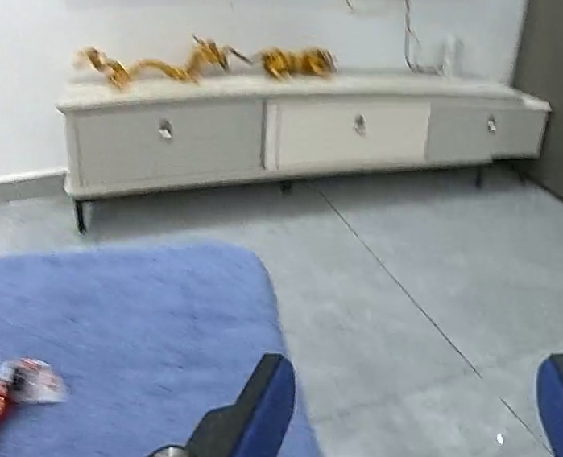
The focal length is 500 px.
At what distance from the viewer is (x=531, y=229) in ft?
5.171

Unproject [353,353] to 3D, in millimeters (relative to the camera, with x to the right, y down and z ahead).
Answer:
(150, 274, 1052)

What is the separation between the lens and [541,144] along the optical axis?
1855 millimetres

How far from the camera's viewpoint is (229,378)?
360mm

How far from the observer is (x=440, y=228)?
156.0cm

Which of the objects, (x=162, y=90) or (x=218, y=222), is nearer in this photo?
(x=162, y=90)

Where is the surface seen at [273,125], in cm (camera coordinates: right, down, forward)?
(-3.2, -31.5, 151.8)

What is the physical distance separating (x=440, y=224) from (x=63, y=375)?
4.672 feet

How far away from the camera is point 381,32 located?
68.43 inches

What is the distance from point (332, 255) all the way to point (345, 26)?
2.826 feet

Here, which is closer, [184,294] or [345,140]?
[184,294]

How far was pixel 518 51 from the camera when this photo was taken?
1908 millimetres

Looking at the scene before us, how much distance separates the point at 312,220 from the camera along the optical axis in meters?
1.597

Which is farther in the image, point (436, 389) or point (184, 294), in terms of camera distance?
point (436, 389)

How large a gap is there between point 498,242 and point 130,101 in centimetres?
122.3

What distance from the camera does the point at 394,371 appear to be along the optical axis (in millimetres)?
997

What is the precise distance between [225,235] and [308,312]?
42.8cm

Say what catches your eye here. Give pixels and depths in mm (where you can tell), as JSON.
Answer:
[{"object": "blue rug", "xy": [22, 335], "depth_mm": 392}, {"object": "clear-and-white scrap", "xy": [34, 383]}]
